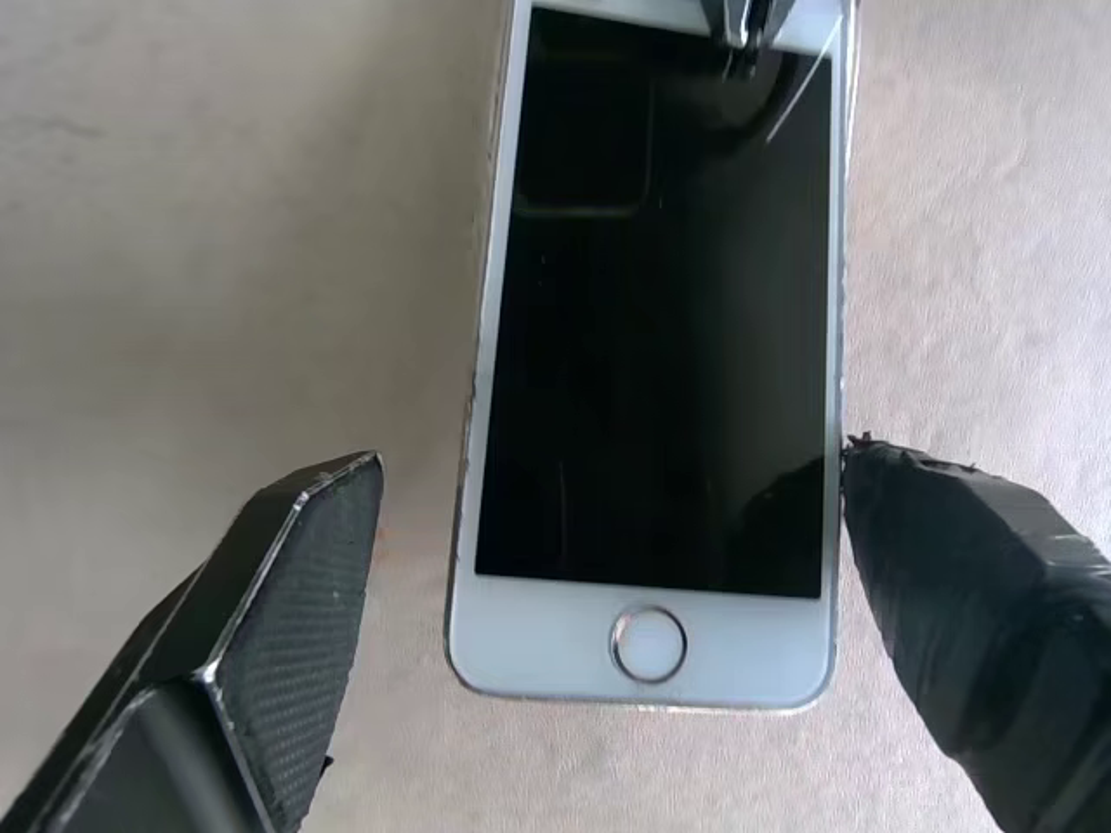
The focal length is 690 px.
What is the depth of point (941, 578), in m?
0.07
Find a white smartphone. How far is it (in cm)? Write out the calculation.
Location: (650, 512)
Edges: (480, 342), (839, 357)
Apparent size = √((839 - 480)² + (357 - 342)²) = 359 px
True size ≈ 5.3 cm
Distance from the camera = focal length × true size / apparent size = 690 × 5.3 / 359 = 10.2 cm
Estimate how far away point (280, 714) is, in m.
0.06
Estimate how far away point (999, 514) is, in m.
0.07
